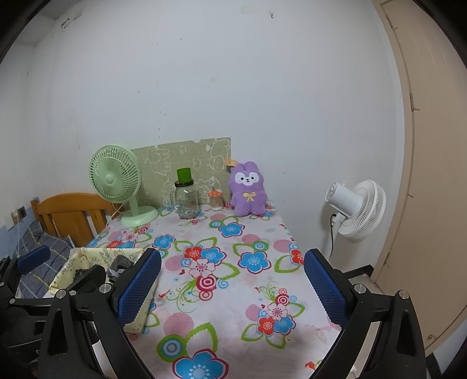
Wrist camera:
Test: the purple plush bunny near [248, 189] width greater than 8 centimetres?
Yes
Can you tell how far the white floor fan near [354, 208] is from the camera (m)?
0.619 metres
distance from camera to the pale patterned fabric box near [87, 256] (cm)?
31.7 centimetres
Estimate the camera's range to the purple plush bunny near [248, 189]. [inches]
25.7 inches
